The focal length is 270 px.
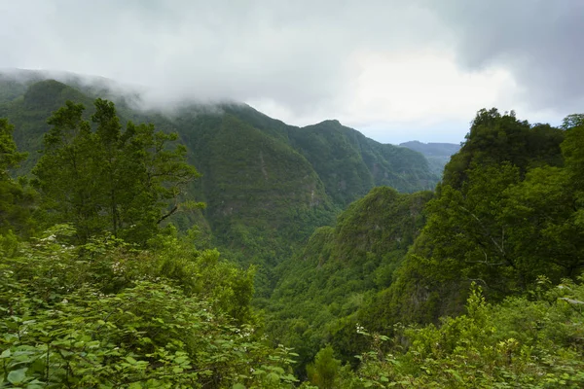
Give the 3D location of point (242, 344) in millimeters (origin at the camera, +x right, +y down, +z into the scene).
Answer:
(-733, 2243, 4094)

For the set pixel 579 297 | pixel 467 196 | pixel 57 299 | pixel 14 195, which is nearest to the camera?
pixel 57 299

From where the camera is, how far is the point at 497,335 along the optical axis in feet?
23.1

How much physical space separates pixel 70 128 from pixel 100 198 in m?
4.43

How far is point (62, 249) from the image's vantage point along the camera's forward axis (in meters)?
6.10

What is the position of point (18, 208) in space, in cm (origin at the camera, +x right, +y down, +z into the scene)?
(-2055, 106, 2058)

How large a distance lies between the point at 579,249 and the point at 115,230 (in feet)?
78.3

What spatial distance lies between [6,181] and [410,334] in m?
26.4

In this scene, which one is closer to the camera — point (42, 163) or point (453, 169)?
point (42, 163)

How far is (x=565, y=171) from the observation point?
14.4 m

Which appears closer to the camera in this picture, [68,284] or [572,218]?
[68,284]

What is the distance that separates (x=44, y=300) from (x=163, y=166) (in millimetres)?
15446

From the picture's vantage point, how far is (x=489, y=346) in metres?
5.95

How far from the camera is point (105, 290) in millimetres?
5930

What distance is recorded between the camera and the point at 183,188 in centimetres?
2120

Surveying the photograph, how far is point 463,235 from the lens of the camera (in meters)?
17.3

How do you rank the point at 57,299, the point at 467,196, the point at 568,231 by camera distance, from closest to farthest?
the point at 57,299 → the point at 568,231 → the point at 467,196

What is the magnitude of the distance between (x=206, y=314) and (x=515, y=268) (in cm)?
1737

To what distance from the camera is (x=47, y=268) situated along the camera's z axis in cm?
490

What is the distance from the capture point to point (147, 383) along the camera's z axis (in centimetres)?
260

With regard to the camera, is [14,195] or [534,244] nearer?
[534,244]

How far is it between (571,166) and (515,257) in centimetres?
539

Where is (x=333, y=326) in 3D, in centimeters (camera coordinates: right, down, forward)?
(952, 3034, 6312)
